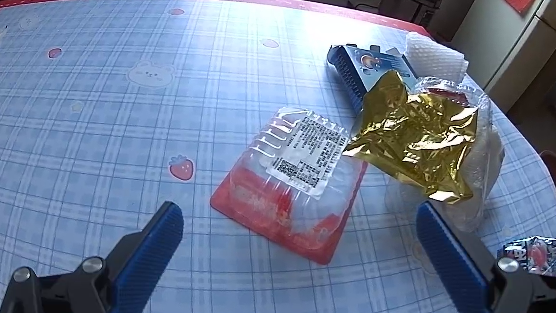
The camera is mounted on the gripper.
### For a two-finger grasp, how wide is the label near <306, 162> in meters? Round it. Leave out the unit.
0.05

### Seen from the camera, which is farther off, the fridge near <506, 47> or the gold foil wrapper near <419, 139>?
fridge

